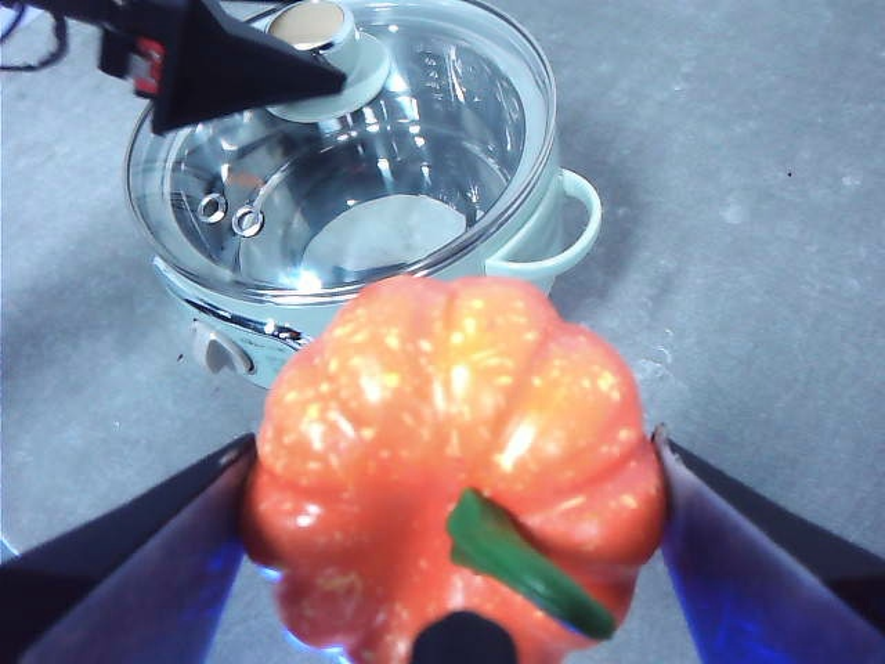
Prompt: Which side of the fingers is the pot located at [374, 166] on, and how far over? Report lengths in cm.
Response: left by 6.0 centimeters

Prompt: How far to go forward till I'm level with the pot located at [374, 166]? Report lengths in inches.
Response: about 14.8 inches

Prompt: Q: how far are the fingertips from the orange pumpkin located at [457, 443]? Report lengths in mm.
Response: about 31 millimeters

